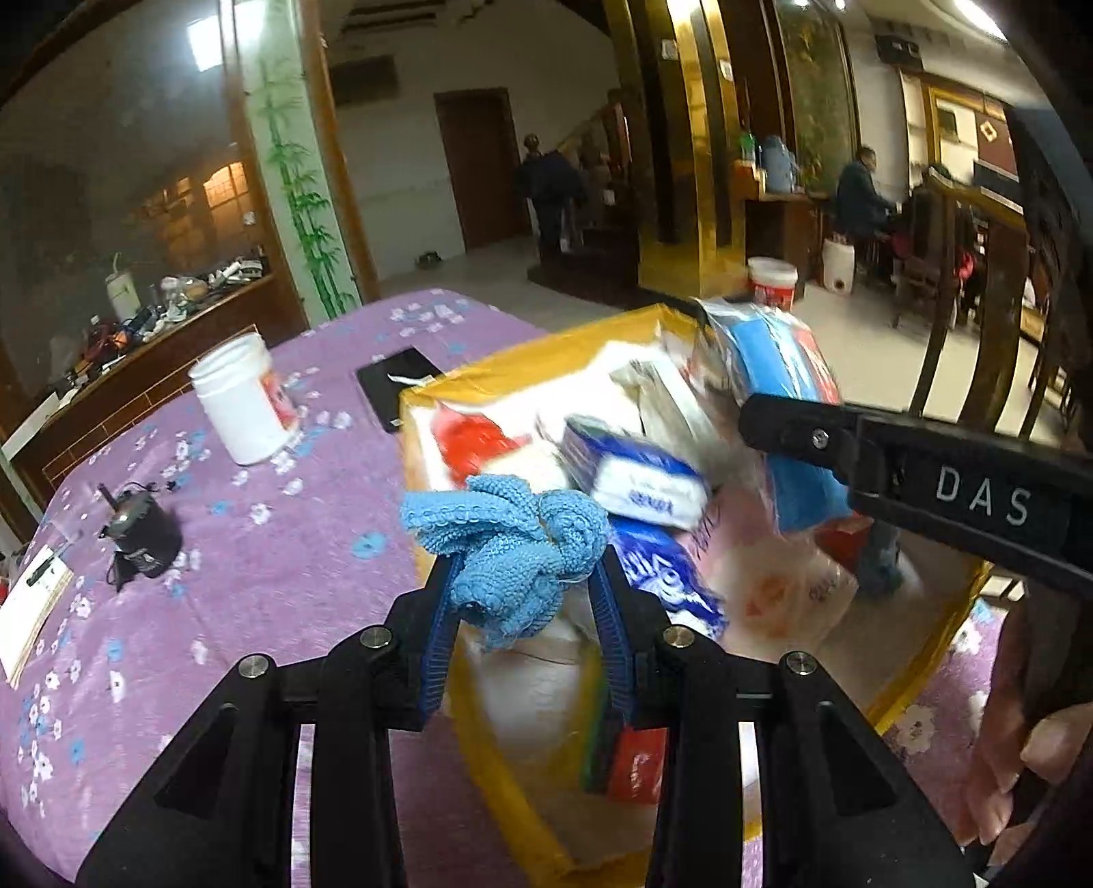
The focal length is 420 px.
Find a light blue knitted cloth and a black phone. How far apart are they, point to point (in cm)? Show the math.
Light blue knitted cloth: pixel (525, 544), depth ≈ 10.4 cm
Black phone: pixel (408, 368), depth ≈ 43.3 cm
Gap across the image ≈ 16.5 cm
Depth gap = 43.3 - 10.4 = 32.9 cm
Distance = √(gap across the image² + depth gap²) = √(16.5² + 32.9²) = 36.8 cm
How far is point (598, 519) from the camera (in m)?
0.11
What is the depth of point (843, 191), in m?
2.12
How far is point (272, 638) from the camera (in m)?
0.20
